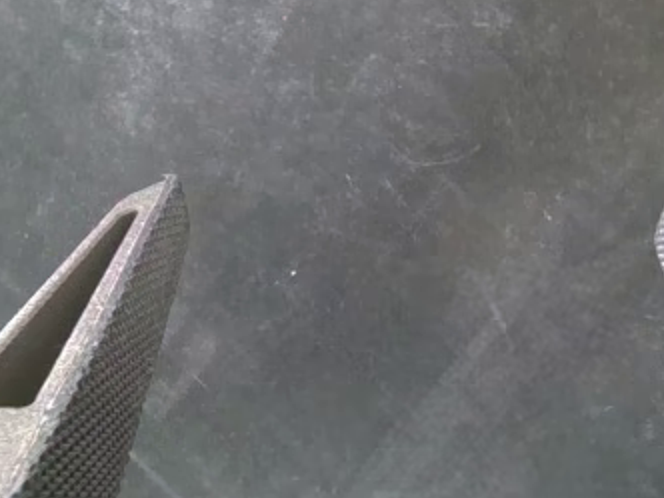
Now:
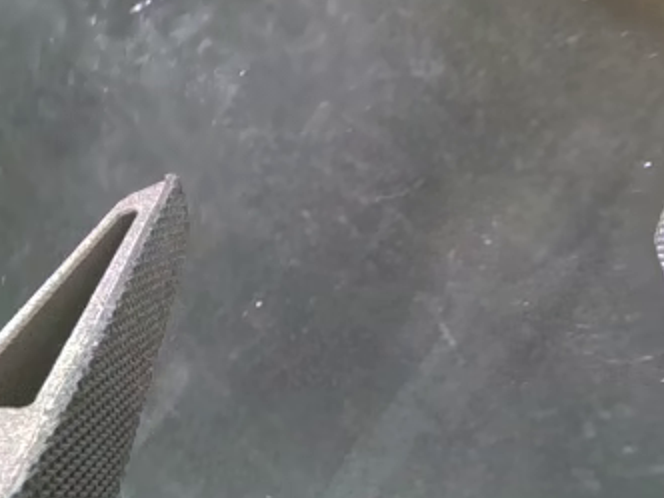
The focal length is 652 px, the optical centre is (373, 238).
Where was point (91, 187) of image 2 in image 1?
[118, 136]
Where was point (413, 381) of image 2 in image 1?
[457, 365]
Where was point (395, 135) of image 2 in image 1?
[451, 93]
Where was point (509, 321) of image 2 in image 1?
[568, 306]
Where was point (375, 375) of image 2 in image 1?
[416, 356]
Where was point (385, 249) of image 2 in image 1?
[433, 219]
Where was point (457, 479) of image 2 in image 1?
[499, 473]
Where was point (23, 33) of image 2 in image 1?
out of view
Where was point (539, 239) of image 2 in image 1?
[607, 217]
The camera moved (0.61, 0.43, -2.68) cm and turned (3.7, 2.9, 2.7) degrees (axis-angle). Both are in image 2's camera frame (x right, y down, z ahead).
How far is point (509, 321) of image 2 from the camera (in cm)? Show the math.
Same point in image 1: (568, 306)
Lens distortion: small
Without the rotation = (568, 306) rotated by (-3.7, -2.9, -2.7) degrees = (538, 339)
Disparity in x = 538 − 509 = 29 px
Pixels from centre = 538 − 373 = 165 px
Depth = (focal length × move right − pixels from centre × move ahead) ÷ disparity = (652 × 0.61 − 165 × (-2.68)) ÷ 29 = (397.72 − (-442.2)) ÷ 29 = 839.92 ÷ 29 = 29.0 cm
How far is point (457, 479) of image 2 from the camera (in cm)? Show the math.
Same point in image 1: (499, 473)
Lens distortion: small
Without the rotation = (499, 473) rotated by (-3.7, -2.9, -2.7) degrees = (480, 514)
Disparity in y = 514 − 479 = 35 px
Pixels from centre = 514 − 238 = 276 px
Depth = (focal length × move down − pixels from centre × move ahead) ÷ disparity = (652 × 0.43 − 276 × (-2.68)) ÷ 35 = (280.36 − (-739.68)) ÷ 35 = 1020.04 ÷ 35 = 29.1 cm
